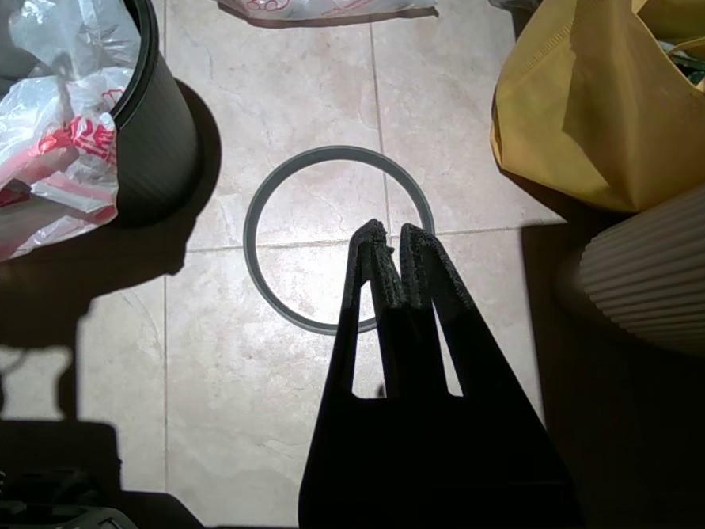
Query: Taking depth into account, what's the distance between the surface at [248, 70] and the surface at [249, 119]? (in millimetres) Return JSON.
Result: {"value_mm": 78}
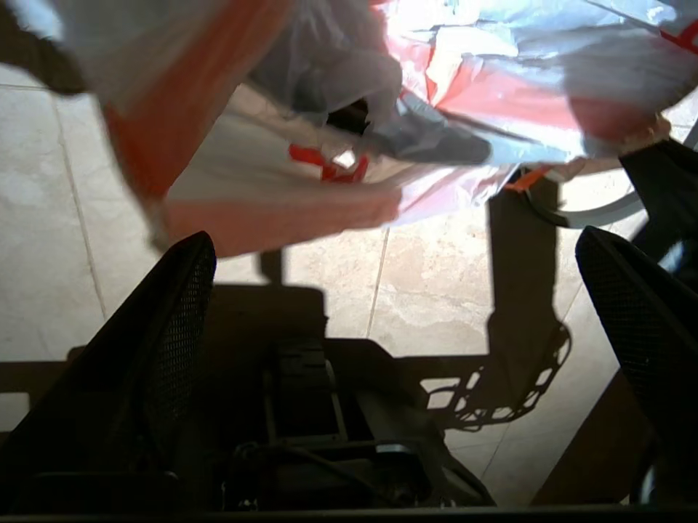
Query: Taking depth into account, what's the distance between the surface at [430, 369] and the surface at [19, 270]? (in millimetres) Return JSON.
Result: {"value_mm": 518}
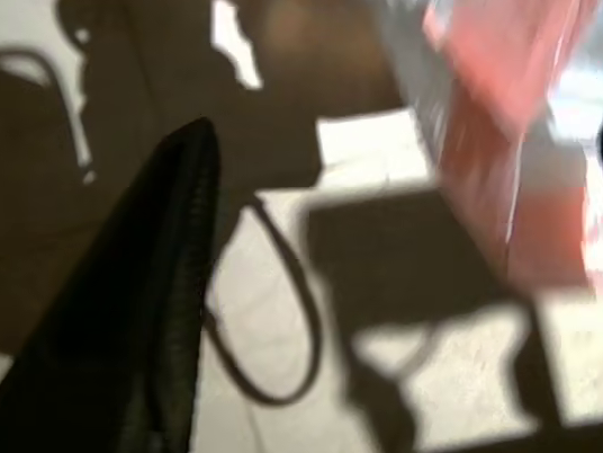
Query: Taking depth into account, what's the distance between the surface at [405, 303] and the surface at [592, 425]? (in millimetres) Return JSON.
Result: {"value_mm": 158}
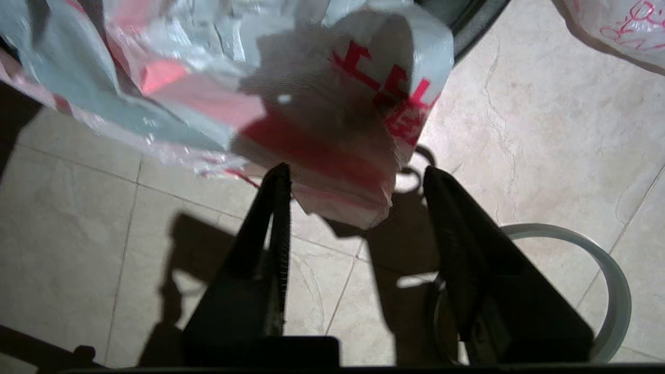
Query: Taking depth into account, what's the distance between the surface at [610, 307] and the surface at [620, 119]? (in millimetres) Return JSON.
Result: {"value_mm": 250}
